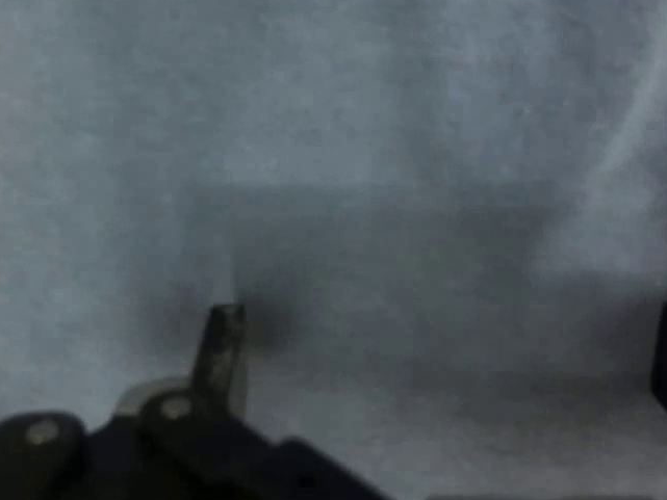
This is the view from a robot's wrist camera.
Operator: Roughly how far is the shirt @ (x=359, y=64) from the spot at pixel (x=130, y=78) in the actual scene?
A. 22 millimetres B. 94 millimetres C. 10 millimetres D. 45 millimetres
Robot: D
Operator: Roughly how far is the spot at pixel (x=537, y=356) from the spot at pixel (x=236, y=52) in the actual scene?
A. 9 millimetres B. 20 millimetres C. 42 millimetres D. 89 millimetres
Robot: D
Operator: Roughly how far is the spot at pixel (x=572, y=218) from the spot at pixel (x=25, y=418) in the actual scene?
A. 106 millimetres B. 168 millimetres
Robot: A
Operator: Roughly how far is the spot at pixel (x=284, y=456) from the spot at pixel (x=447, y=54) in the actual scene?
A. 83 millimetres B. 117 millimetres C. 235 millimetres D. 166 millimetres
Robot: A
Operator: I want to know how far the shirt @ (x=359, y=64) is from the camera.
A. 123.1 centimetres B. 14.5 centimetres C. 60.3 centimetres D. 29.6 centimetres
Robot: B
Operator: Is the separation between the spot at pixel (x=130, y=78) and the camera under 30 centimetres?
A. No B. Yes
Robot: B
